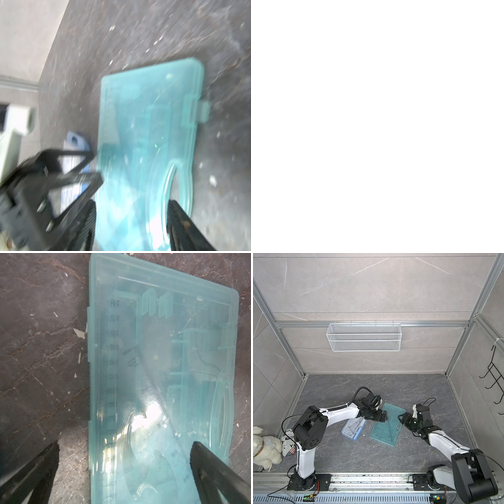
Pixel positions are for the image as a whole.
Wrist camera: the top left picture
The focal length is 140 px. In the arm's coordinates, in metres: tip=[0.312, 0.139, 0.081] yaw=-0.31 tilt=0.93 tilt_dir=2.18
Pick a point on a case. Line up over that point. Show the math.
Case: pixel (146, 119)
Going straight down, the gripper lands at: (184, 182)
Error right in the picture ≈ -0.050 m
Error up in the picture ≈ 0.063 m
Picture right, in the arm's axes = (cos(yaw), sin(yaw)) = (cos(-0.31), sin(-0.31)) = (0.952, -0.305)
Picture up, in the arm's axes = (-sin(yaw), cos(yaw)) = (0.305, 0.952)
Move = error right × picture right + error up × picture up = -0.050 × (0.952, -0.305) + 0.063 × (0.305, 0.952) = (-0.028, 0.075) m
Target = tip + move = (0.312, 0.139) + (-0.028, 0.075) = (0.284, 0.214) m
Distance to move = √((-0.028)² + 0.075²) = 0.080 m
Already lined up (within 0.02 m)? 0.080 ≥ 0.02, so no
